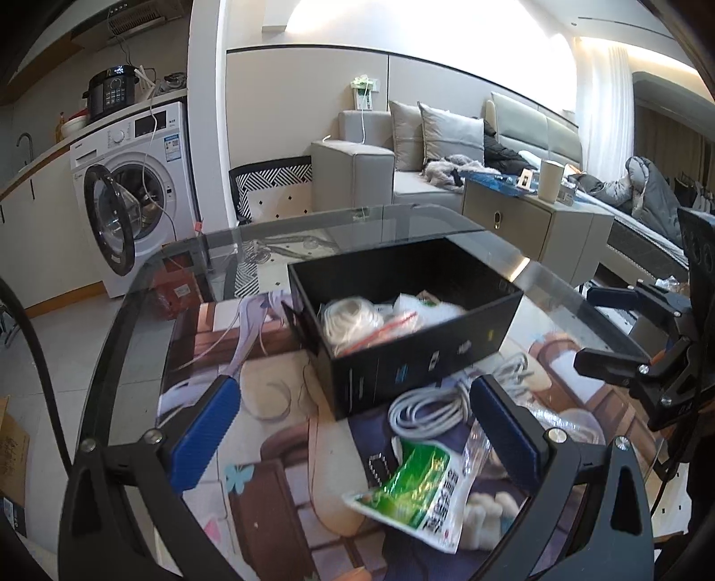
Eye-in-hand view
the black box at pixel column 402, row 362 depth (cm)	18
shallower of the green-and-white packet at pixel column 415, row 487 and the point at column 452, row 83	green-and-white packet at pixel column 415, row 487
